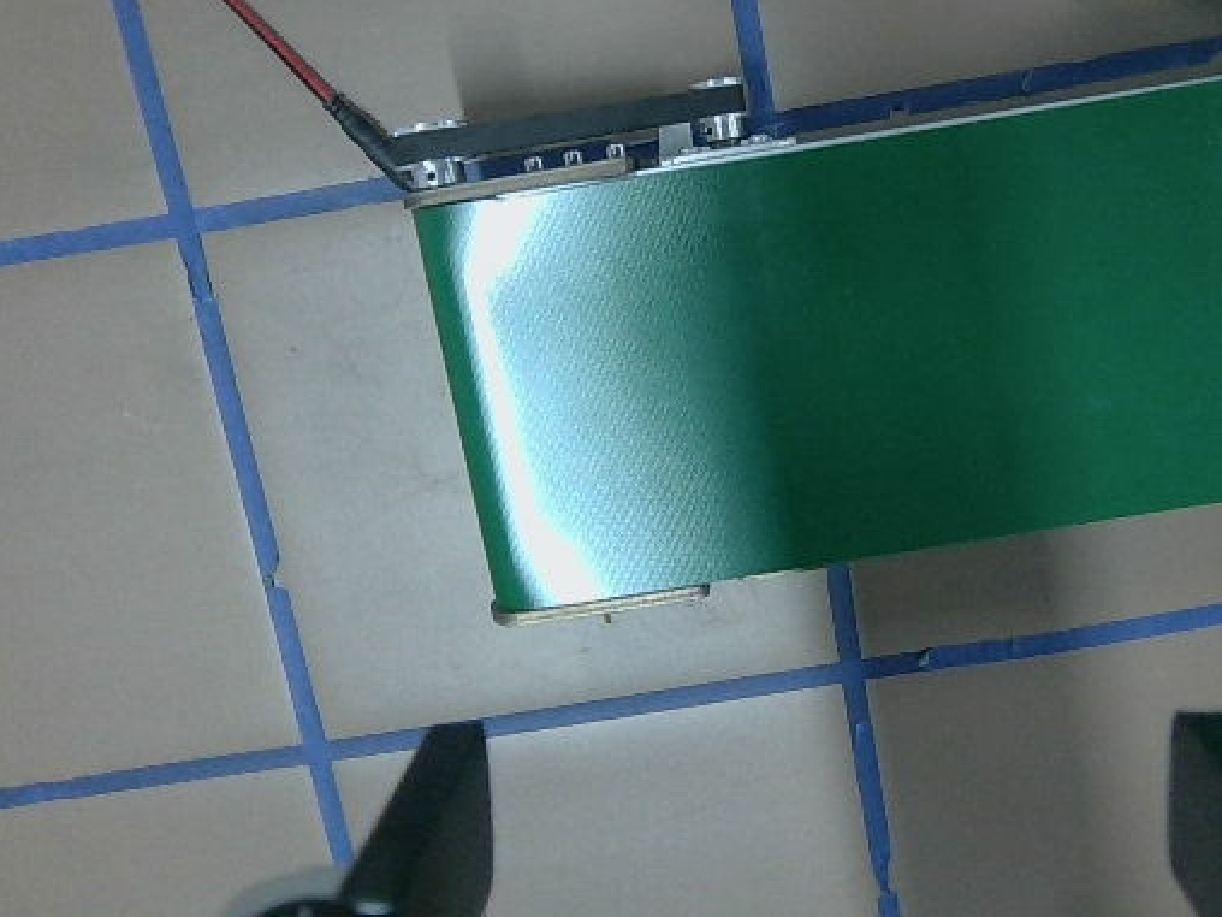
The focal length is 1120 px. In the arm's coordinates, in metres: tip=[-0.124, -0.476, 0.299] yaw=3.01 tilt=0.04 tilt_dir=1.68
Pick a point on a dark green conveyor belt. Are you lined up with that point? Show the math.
Dark green conveyor belt: pixel (1199, 292)
Where the gripper would land: (767, 408)
Gap right in the picture ≈ 0.150 m
Gap up in the picture ≈ 0.039 m
Picture right, in the arm's axes = (cos(yaw), sin(yaw)) = (cos(3.01), sin(3.01)) = (-0.991, 0.131)
Picture up, in the arm's axes = (-sin(yaw), cos(yaw)) = (-0.131, -0.991)
Move = gap right * picture right + gap up * picture up = 0.150 * (-0.991, 0.131) + 0.039 * (-0.131, -0.991) = (-0.154, -0.019) m
Target = tip + move = (-0.124, -0.476) + (-0.154, -0.019) = (-0.278, -0.495) m
Distance to move = sqrt((-0.154)^2 + (-0.019)^2) = 0.155 m
Lined up (within 0.02 m)? 0.155 >= 0.02, so no
